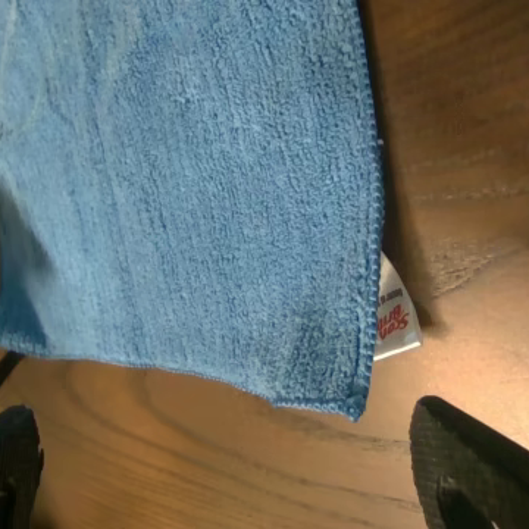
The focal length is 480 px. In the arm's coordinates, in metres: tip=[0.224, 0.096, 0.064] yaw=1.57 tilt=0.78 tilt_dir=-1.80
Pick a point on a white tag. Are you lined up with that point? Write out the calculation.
White tag: pixel (400, 329)
Spot straight below the gripper: (380, 332)
Error right in the picture ≈ 0.004 m
Error up in the picture ≈ 0.001 m
Picture right, in the arm's axes = (cos(yaw), sin(yaw)) = (cos(1.57), sin(1.57)) = (0.001, 1.000)
Picture up, in the arm's axes = (-sin(yaw), cos(yaw)) = (-1.000, 0.001)
Move = error right × picture right + error up × picture up = 0.004 × (0.001, 1.000) + 0.001 × (-1.000, 0.001) = (-0.001, 0.004) m
New position = tip + move = (0.224, 0.096) + (-0.001, 0.004) = (0.223, 0.100) m
Distance to move = √((-0.001)² + 0.004²) = 0.004 m
Lined up (within 0.02 m)? 0.004 < 0.02, so yes
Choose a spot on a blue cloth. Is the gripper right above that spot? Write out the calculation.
Blue cloth: pixel (171, 116)
Spot straight below the gripper: (380, 332)
Error right in the picture ≈ -0.099 m
Error up in the picture ≈ 0.065 m
Picture right, in the arm's axes = (cos(yaw), sin(yaw)) = (cos(1.57), sin(1.57)) = (0.001, 1.000)
Picture up, in the arm's axes = (-sin(yaw), cos(yaw)) = (-1.000, 0.001)
Move = error right × picture right + error up × picture up = -0.099 × (0.001, 1.000) + 0.065 × (-1.000, 0.001) = (-0.065, -0.099) m
New position = tip + move = (0.224, 0.096) + (-0.065, -0.099) = (0.159, -0.003) m
Distance to move = √((-0.065)² + (-0.099)²) = 0.118 m
Lined up (within 0.02 m)? 0.118 ≥ 0.02, so no
